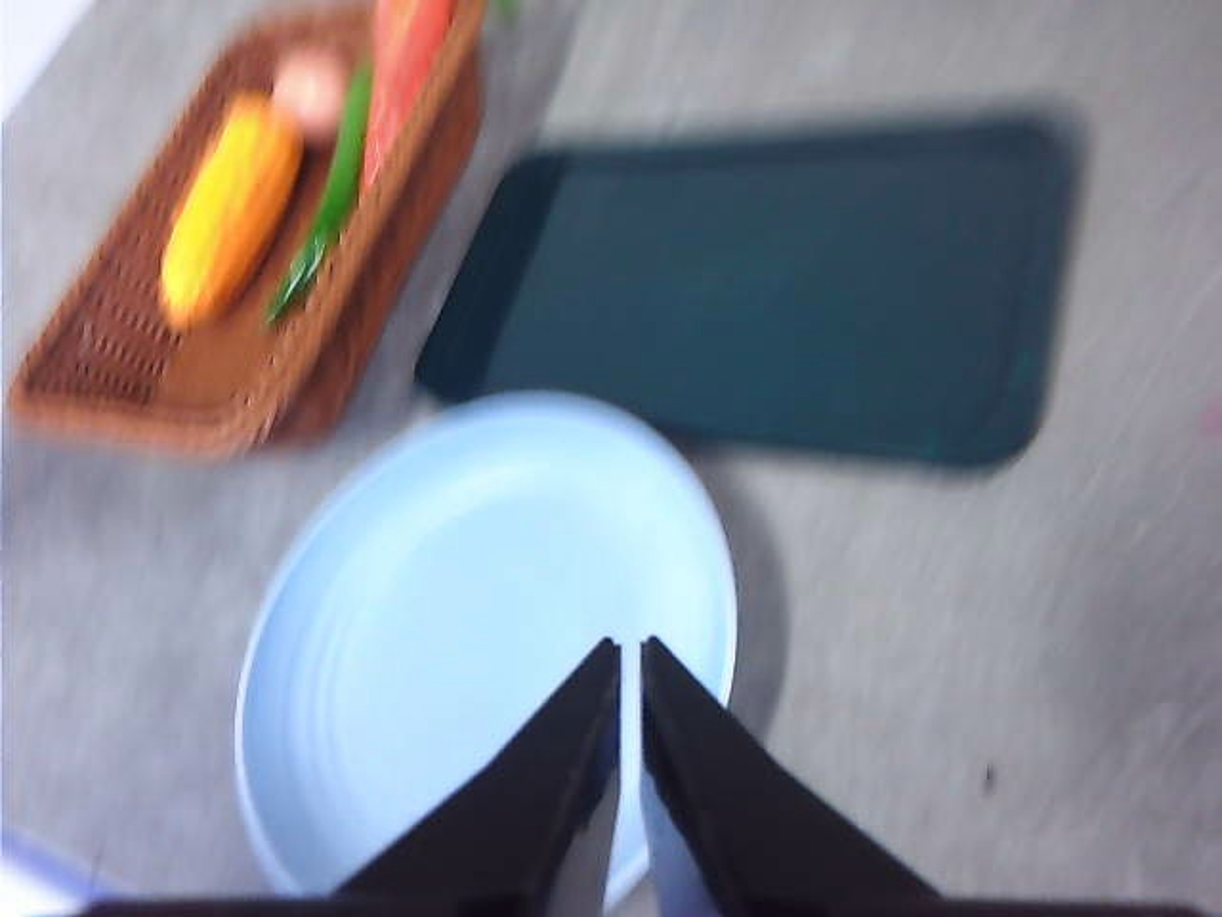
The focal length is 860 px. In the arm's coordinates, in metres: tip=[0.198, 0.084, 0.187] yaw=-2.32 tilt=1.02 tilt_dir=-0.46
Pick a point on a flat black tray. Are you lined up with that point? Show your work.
Flat black tray: at (781, 287)
Where the gripper would land if lowered straight down: (870, 848)
Gap right in the image ≈ 0.000 m
Gap up in the image ≈ 0.205 m
Image right, in the arm's axes = (cos(yaw), sin(yaw)) = (cos(-2.32), sin(-2.32)) = (-0.681, -0.732)
Image up, in the arm's axes = (-sin(yaw), cos(yaw)) = (0.732, -0.681)
Move = gap right * image right + gap up * image up = 0.000 * (-0.681, -0.732) + 0.205 * (0.732, -0.681) = (0.150, -0.140) m
Target = tip + move = (0.198, 0.084) + (0.150, -0.140) = (0.348, -0.056) m
Distance to move = sqrt(0.150^2 + (-0.140)^2) = 0.205 m
Lined up (within 0.02 m)? 0.205 >= 0.02, so no
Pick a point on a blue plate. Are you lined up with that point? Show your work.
Blue plate: at (476, 614)
Where the gripper would land if lowered straight down: (870, 848)
Gap right in the image ≈ -0.135 m
Gap up in the image ≈ 0.090 m
Image right, in the arm's axes = (cos(yaw), sin(yaw)) = (cos(-2.32), sin(-2.32)) = (-0.681, -0.732)
Image up, in the arm's axes = (-sin(yaw), cos(yaw)) = (0.732, -0.681)
Move = gap right * image right + gap up * image up = -0.135 * (-0.681, -0.732) + 0.090 * (0.732, -0.681) = (0.158, 0.038) m
Target = tip + move = (0.198, 0.084) + (0.158, 0.038) = (0.356, 0.122) m
Distance to move = sqrt(0.158^2 + 0.038^2) = 0.163 m
Lined up (within 0.02 m)? 0.163 >= 0.02, so no
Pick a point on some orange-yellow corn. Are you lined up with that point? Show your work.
Orange-yellow corn: at (231, 207)
Where the gripper would land if lowered straight down: (870, 848)
Gap right in the image ≈ -0.281 m
Gap up in the image ≈ 0.329 m
Image right, in the arm's axes = (cos(yaw), sin(yaw)) = (cos(-2.32), sin(-2.32)) = (-0.681, -0.732)
Image up, in the arm's axes = (-sin(yaw), cos(yaw)) = (0.732, -0.681)
Move = gap right * image right + gap up * image up = -0.281 * (-0.681, -0.732) + 0.329 * (0.732, -0.681) = (0.432, -0.018) m
Target = tip + move = (0.198, 0.084) + (0.432, -0.018) = (0.630, 0.066) m
Distance to move = sqrt(0.432^2 + (-0.018)^2) = 0.432 m
Lined up (within 0.02 m)? 0.432 >= 0.02, so no
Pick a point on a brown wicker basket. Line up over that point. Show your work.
Brown wicker basket: at (115, 363)
Where the gripper would land if lowered straight down: (870, 848)
Gap right in the image ≈ -0.354 m
Gap up in the image ≈ 0.254 m
Image right, in the arm's axes = (cos(yaw), sin(yaw)) = (cos(-2.32), sin(-2.32)) = (-0.681, -0.732)
Image up, in the arm's axes = (-sin(yaw), cos(yaw)) = (0.732, -0.681)
Move = gap right * image right + gap up * image up = -0.354 * (-0.681, -0.732) + 0.254 * (0.732, -0.681) = (0.427, 0.086) m
Target = tip + move = (0.198, 0.084) + (0.427, 0.086) = (0.625, 0.170) m
Distance to move = sqrt(0.427^2 + 0.086^2) = 0.436 m
Lined up to begin with (within 0.02 m)? 0.436 >= 0.02, so no
